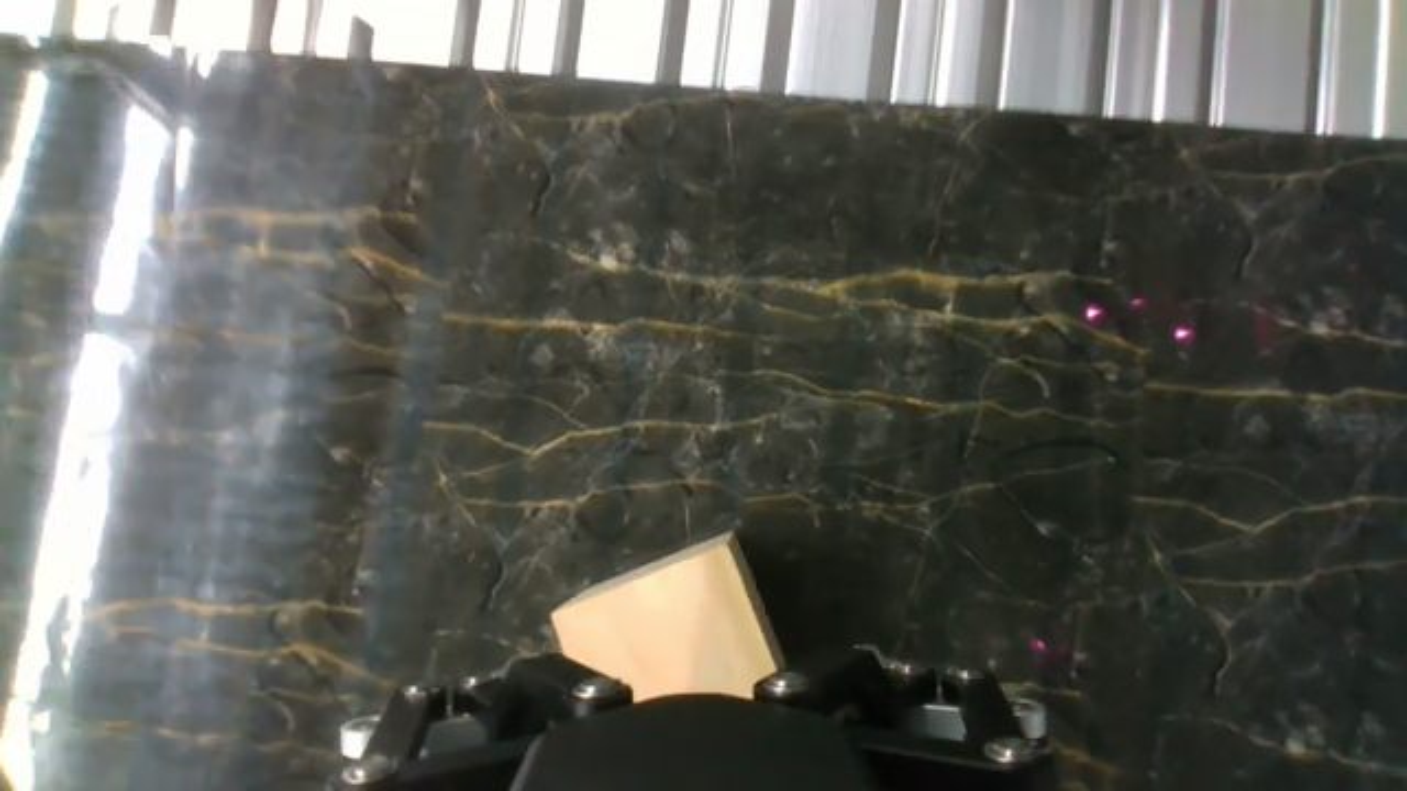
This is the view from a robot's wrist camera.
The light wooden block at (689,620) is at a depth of 297 mm.
